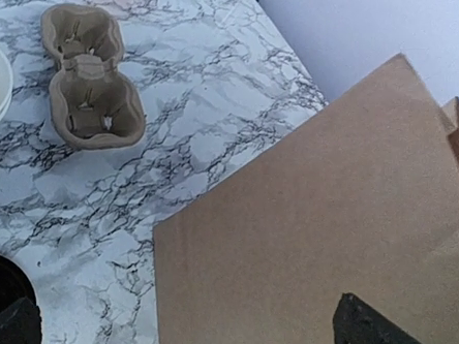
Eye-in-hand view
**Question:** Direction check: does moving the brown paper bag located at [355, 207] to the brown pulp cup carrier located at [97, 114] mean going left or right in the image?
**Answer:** left

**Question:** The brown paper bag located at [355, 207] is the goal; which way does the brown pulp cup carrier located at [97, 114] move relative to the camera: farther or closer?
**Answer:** closer

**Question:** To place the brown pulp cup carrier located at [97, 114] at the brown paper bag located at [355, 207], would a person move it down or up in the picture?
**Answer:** down

